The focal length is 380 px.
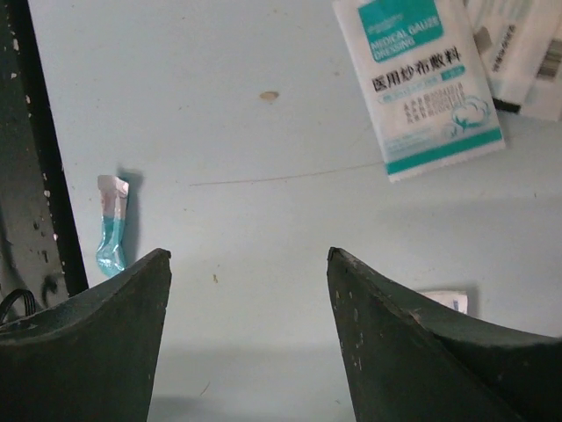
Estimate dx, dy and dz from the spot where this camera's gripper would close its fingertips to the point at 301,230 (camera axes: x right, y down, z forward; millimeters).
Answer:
(26, -6, 87)

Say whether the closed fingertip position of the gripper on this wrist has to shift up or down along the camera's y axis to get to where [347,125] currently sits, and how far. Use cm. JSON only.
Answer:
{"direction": "up", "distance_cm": 6.7}

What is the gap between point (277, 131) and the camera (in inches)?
8.95

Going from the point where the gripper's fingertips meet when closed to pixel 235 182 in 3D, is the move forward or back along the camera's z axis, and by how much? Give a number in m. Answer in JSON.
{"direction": "forward", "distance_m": 0.088}

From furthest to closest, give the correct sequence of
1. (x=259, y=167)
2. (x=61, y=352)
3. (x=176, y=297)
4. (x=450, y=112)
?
1. (x=176, y=297)
2. (x=259, y=167)
3. (x=450, y=112)
4. (x=61, y=352)

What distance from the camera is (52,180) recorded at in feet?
0.84

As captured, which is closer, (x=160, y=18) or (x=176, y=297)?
(x=160, y=18)

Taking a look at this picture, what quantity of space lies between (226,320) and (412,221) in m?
0.14

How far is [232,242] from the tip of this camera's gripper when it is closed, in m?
0.10

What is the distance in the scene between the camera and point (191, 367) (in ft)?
0.87

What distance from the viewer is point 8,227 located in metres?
0.27

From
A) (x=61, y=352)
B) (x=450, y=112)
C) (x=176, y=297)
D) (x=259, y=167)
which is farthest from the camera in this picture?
(x=176, y=297)

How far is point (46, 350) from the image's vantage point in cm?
5.6

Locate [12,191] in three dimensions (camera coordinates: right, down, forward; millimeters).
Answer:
(-198, -15, 261)

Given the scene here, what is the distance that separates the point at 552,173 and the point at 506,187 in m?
0.02

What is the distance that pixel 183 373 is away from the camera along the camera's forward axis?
0.879 feet

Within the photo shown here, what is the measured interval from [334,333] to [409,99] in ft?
0.48

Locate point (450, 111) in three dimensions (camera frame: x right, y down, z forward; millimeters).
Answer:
(90, -53, 208)

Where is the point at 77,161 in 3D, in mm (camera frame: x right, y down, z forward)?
(-142, -35, 251)

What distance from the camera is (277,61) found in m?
0.22

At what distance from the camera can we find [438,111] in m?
0.21

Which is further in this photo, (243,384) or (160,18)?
(243,384)

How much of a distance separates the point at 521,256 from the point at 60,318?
0.23 meters

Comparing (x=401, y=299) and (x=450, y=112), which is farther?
(x=450, y=112)

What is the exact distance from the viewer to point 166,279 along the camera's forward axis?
0.14 meters

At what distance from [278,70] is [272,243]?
104mm

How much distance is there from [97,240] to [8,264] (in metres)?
0.08
